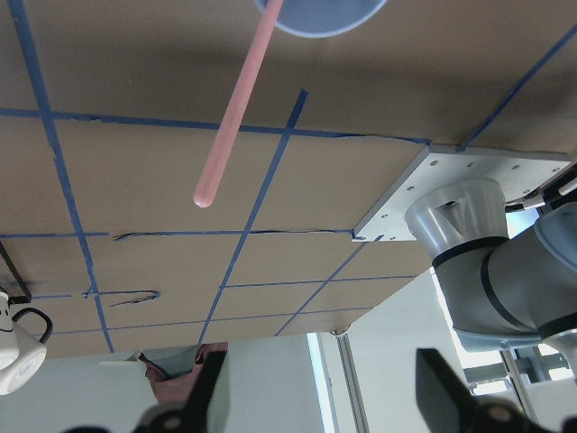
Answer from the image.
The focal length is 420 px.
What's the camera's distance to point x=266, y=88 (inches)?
16.0

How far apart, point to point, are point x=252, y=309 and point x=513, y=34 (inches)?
32.7

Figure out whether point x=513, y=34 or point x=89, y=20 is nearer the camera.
point x=89, y=20

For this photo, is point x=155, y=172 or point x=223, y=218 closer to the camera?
point x=155, y=172

